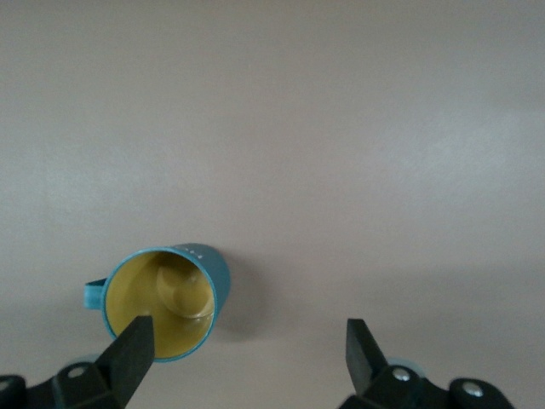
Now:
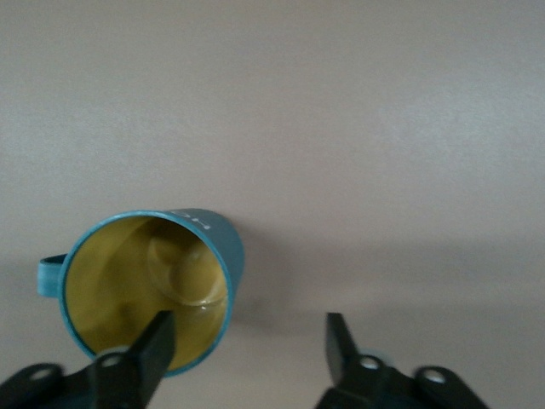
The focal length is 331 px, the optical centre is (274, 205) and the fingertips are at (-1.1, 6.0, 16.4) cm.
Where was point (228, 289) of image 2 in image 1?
[215, 303]
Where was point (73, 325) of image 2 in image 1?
[112, 330]
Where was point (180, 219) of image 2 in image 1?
[181, 252]
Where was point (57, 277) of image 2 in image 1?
[99, 294]
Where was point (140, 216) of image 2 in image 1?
[151, 251]
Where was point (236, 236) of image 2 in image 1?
[223, 263]
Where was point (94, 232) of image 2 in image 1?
[125, 264]
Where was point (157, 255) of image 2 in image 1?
[164, 280]
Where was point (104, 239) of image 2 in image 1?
[129, 268]
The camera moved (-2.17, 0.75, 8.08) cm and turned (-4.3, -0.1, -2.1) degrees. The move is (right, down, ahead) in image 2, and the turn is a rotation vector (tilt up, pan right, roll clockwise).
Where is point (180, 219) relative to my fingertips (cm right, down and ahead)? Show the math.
In image 1: (181, 252)
Lens distortion: small
Without the rotation = (181, 252) rotated by (4.3, 0.1, 2.1) degrees = (181, 223)
Shift in y = 223 − 219 = 4 px, too small to triangulate
Estimated depth ≈ 16.3 cm
Right of the camera = (x − centre x) × depth ÷ focal length = (180 − 274) × 16.3 ÷ 331 = -4.6 cm
Down from the camera = (y − centre y) × depth ÷ focal length = (219 − 205) × 16.3 ÷ 331 = 0.7 cm
From the fingertips = (right, down, depth) − fingertips = (-4.6, 0.7, 16.3) − (-1.1, 6.0, 16.4) = (-3.5, -5.3, -0.1) cm
Between the fingers? no
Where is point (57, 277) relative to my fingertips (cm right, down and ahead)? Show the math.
In image 1: (99, 294)
Lens distortion: small
Without the rotation = (99, 294) rotated by (4.3, 0.1, 2.1) degrees = (100, 261)
Shift in x = 100 − 57 = 43 px
Pixels from centre = 100 − 274 = -174 px
Depth = (focal length × move right − pixels from centre × move ahead) ÷ shift = (331 × (-2.17) − (-174) × 8.08) ÷ 43 = (-718.27 − (-1405.92)) ÷ 43 = 687.65 ÷ 43 = 16.0 cm
Right of the camera = (x − centre x) × depth ÷ focal length = (57 − 274) × 16.0 ÷ 331 = -10.5 cm
Down from the camera = (y − centre y) × depth ÷ focal length = (277 − 205) × 16.0 ÷ 331 = 3.5 cm
From the fingertips = (right, down, depth) − fingertips = (-10.5, 3.5, 16.0) − (-1.1, 6.0, 16.4) = (-9.4, -2.5, -0.4) cm
Between the fingers? no
